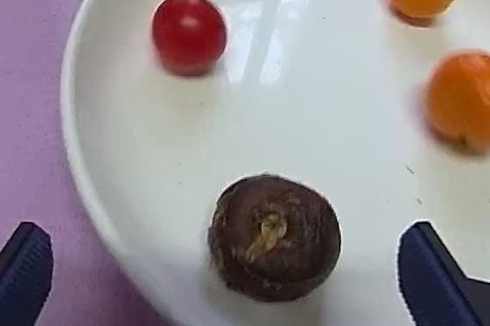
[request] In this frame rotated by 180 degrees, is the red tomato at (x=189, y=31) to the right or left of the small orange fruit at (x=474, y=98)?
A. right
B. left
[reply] A
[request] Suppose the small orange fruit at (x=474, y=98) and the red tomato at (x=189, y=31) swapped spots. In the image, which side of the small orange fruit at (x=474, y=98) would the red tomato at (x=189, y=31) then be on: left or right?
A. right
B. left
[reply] A
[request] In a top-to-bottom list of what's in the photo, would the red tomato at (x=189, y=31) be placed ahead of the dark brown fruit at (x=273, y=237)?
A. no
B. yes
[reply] B
